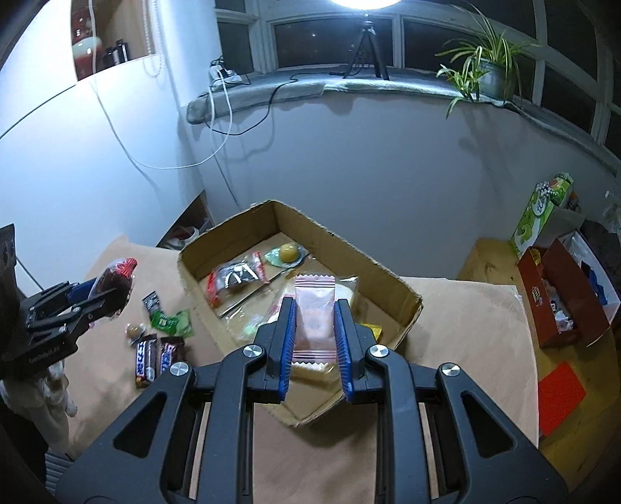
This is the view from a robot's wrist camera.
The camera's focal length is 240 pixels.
what depth is the green packet near column 171, row 322 at
1) 26.9 centimeters 2) 13.0 centimeters 3) 55.6 centimeters
Answer:
1) 26.9 centimeters
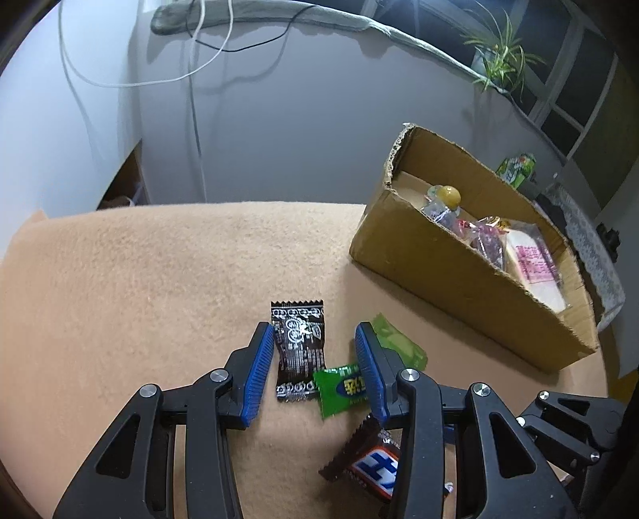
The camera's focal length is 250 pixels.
what depth is the dark green candy near column 344, row 387 at
1) 20.5 centimeters 2) 5.9 centimeters 3) 11.0 centimeters
Answer:
3) 11.0 centimeters
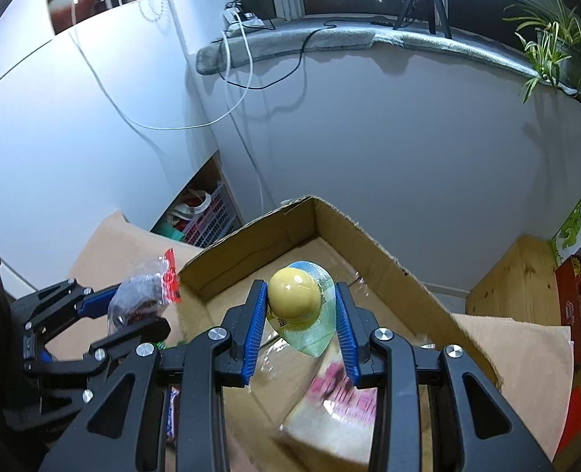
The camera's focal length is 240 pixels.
what depth is the pale green seal near column 307, row 338 at
1) 8.0 centimeters 2) 11.6 centimeters
Answer:
2) 11.6 centimeters
